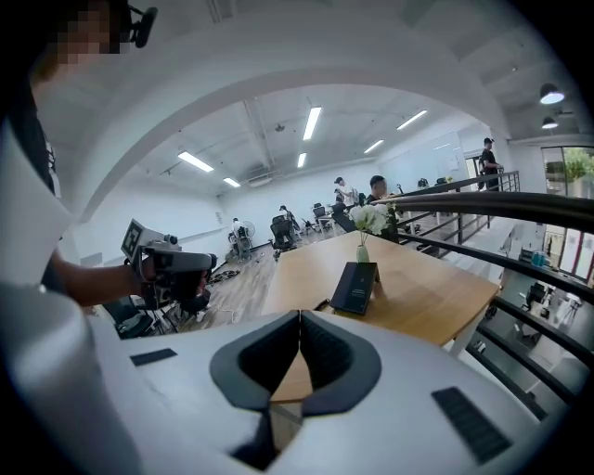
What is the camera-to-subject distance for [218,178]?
4443 mm

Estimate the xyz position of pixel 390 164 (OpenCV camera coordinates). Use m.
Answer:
(3.789, -3.109, 4.807)

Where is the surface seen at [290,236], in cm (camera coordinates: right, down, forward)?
(-19.7, -8.4, 349.1)

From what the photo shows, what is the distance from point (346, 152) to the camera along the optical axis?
17.057ft

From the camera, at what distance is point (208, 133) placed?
88.49 inches

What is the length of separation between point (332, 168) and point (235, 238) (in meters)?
4.842

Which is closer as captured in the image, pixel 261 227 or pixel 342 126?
pixel 342 126

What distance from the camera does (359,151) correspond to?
5.188m

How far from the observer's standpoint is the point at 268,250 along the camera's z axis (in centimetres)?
518.7

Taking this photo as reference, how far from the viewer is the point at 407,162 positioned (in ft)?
13.159

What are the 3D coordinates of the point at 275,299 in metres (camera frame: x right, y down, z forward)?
(-0.110, 0.279, 0.621)

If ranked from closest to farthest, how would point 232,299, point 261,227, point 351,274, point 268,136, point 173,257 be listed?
point 173,257 < point 351,274 < point 232,299 < point 268,136 < point 261,227

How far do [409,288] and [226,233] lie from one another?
20.674 ft

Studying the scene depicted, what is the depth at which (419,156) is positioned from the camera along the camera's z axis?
351.4 centimetres

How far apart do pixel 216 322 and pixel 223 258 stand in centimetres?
368.4

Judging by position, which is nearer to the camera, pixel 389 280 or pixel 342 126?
pixel 389 280

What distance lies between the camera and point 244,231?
4.717 metres

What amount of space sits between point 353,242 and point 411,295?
0.706m

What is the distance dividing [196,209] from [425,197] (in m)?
5.313

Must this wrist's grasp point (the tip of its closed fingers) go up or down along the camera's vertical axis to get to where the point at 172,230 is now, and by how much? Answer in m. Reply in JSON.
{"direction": "up", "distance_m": 0.278}

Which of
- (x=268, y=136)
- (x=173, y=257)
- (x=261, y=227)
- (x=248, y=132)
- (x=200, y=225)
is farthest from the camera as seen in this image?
(x=261, y=227)

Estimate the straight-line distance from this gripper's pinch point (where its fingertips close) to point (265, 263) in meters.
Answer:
3.829

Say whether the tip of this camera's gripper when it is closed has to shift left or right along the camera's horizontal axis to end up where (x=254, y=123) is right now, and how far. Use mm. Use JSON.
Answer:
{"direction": "left", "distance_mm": 1003}

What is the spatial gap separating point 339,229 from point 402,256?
3.014 meters

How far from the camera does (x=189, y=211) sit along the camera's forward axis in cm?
360.7

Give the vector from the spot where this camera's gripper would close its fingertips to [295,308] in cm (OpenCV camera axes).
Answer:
(-0.6, 21.7, 41.0)

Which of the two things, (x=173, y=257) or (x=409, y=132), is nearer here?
(x=173, y=257)
